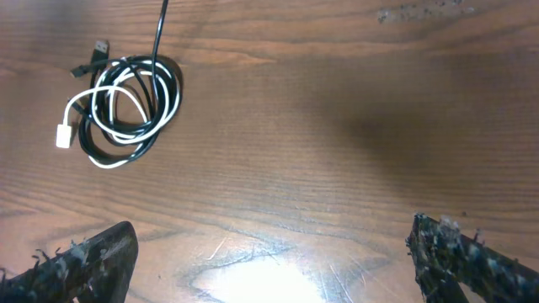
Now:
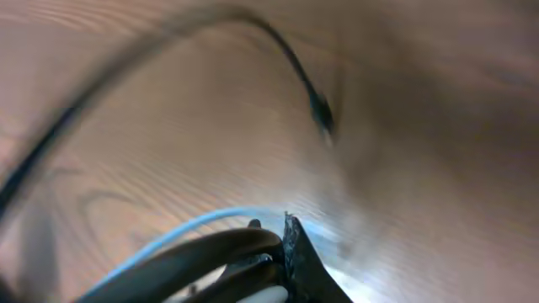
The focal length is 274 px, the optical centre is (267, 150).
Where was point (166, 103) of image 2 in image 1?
[51, 123]
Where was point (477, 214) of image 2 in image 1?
[264, 139]
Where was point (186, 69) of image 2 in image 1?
[65, 92]
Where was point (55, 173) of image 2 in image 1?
out of view
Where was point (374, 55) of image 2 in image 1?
[195, 57]
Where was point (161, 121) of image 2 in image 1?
[49, 138]
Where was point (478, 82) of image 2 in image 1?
[253, 63]
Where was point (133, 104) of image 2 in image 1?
[20, 131]
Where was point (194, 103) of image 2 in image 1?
[75, 117]
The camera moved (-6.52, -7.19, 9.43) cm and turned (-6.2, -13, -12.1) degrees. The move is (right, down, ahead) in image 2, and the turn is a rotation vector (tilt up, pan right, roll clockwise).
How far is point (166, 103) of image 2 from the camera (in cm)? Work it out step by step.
In image 1: (51, 123)
Lens distortion: small
Without the rotation = (51, 123) rotated by (6.2, 13, 12.1) degrees = (146, 64)
Shift in y = 64 − 103 = -39 px
Pixels from centre = 64 − 150 = -86 px
Depth = (focal length × move down − pixels from centre × move ahead) / shift = (274 × (-7.19) − (-86) × 9.43) / (-39) = (-1970.06 − (-810.98)) / (-39) = -1159.08 / (-39) = 29.7 cm
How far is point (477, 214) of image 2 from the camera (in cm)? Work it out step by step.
In image 1: (264, 139)
Lens distortion: small
Without the rotation = (264, 139) rotated by (6.2, 13, 12.1) degrees = (333, 115)
Shift in x = 333 − 477 = -144 px
Pixels from centre = 333 − 267 = 66 px
Depth = (focal length × move right − pixels from centre × move ahead) / shift = (274 × (-6.52) − 66 × 9.43) / (-144) = (-1786.48 − 622.38) / (-144) = -2408.86 / (-144) = 16.7 cm
